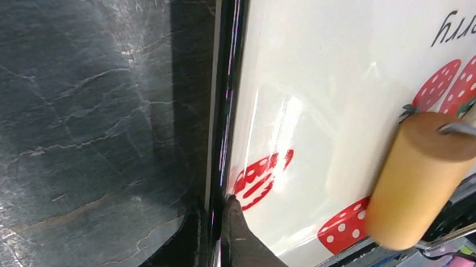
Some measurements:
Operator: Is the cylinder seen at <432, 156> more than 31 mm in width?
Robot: yep
